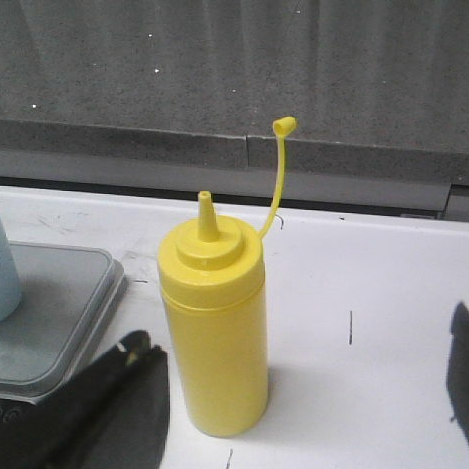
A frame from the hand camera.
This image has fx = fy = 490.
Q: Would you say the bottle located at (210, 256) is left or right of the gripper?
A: left
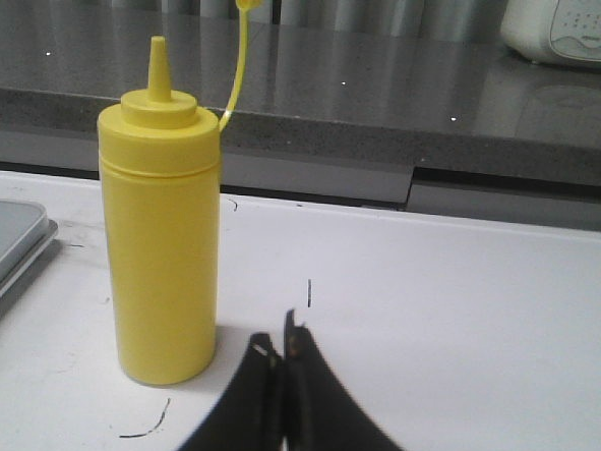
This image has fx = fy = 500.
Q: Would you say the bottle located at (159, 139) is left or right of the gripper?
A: left
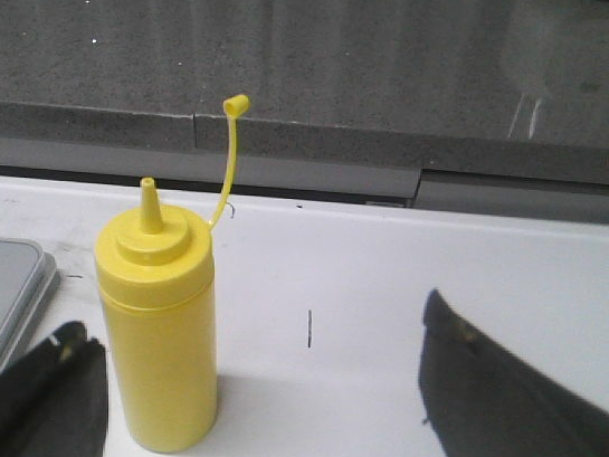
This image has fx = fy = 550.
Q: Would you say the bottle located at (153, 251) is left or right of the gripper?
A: left
